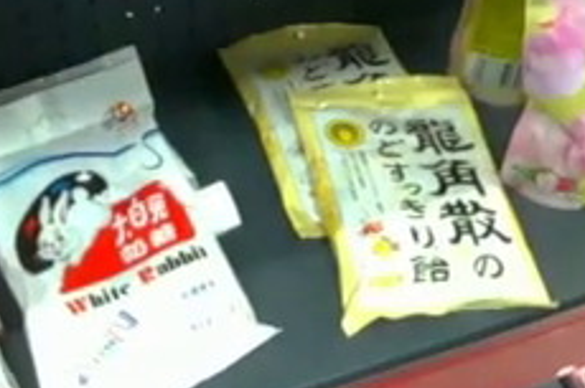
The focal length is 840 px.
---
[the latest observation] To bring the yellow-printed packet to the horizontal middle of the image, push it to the left.
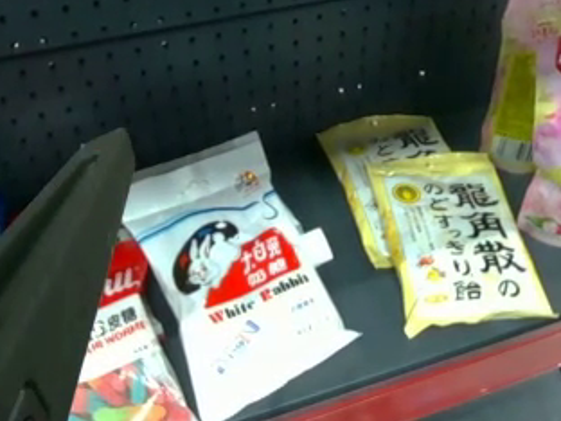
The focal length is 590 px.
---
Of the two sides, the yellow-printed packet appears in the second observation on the right.
